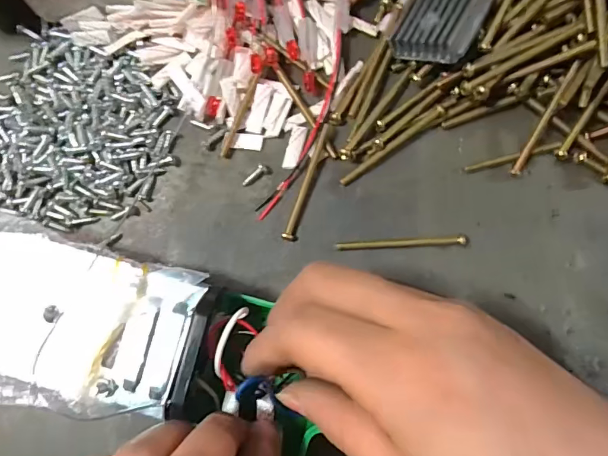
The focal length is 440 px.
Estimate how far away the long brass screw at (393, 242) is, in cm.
20.6
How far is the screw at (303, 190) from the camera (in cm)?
21.0
